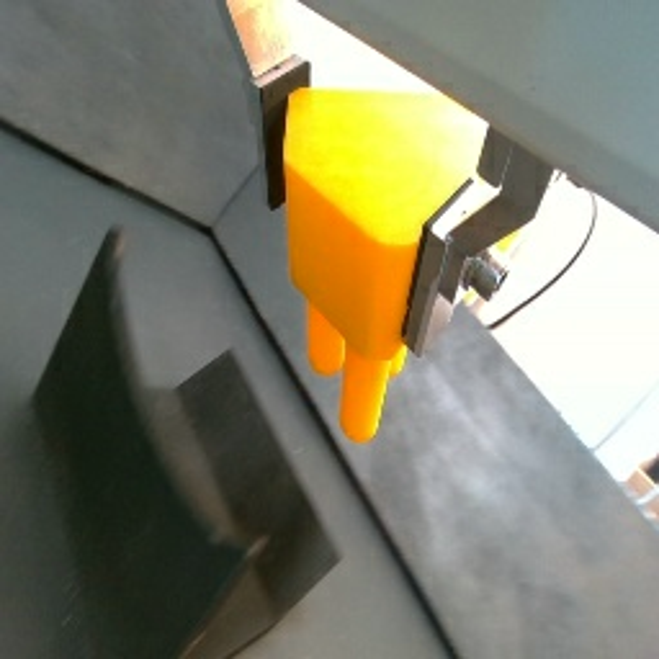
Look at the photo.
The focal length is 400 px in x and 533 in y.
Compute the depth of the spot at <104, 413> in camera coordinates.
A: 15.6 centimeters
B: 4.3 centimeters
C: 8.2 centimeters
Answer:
A: 15.6 centimeters
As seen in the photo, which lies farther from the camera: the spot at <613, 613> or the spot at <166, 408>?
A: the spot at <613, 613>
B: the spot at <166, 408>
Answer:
A: the spot at <613, 613>
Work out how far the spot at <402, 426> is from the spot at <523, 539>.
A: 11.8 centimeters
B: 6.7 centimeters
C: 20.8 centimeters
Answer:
A: 11.8 centimeters
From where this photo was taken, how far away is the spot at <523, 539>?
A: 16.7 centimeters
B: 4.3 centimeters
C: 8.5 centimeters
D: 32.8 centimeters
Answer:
D: 32.8 centimeters
